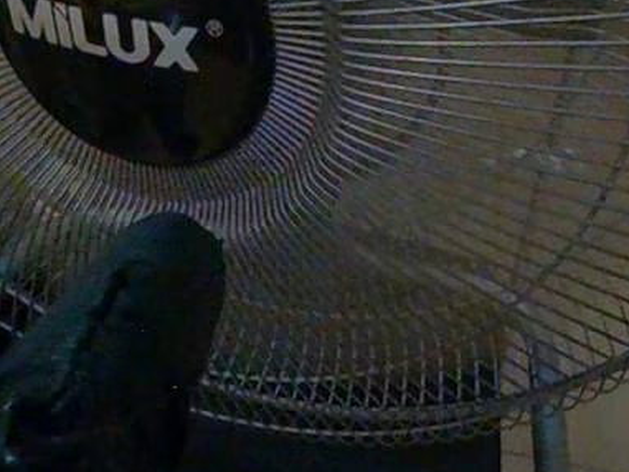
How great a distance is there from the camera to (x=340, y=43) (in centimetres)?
17.0

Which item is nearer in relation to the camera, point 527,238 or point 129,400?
point 129,400

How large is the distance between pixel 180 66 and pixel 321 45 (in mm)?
37

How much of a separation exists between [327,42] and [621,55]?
0.239ft

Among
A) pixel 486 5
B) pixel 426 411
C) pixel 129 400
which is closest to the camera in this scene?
pixel 129 400

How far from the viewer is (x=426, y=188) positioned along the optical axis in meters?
0.204

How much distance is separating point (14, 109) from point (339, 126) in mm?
109

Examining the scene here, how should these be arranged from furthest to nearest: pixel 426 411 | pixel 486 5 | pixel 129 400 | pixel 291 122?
pixel 426 411 > pixel 291 122 > pixel 486 5 > pixel 129 400

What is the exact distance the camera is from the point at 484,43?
0.160 meters

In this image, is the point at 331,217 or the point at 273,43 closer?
the point at 273,43

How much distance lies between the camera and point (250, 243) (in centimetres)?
23.4

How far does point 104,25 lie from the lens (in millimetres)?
174

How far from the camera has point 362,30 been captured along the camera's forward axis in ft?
0.547

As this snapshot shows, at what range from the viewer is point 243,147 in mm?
198

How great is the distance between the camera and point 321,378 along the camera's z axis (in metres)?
0.283

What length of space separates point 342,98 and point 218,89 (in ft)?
0.108

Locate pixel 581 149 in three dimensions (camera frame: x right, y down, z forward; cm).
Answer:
(7.4, -2.4, 17.7)

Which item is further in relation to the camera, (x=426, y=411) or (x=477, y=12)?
(x=426, y=411)

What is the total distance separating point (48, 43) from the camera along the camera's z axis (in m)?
0.186

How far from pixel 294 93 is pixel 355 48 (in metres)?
0.023

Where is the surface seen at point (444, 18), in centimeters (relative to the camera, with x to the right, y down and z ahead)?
(3.2, -5.3, 15.9)

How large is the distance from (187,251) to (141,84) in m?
0.104

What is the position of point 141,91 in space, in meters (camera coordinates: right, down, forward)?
(-0.046, -0.039, 0.185)
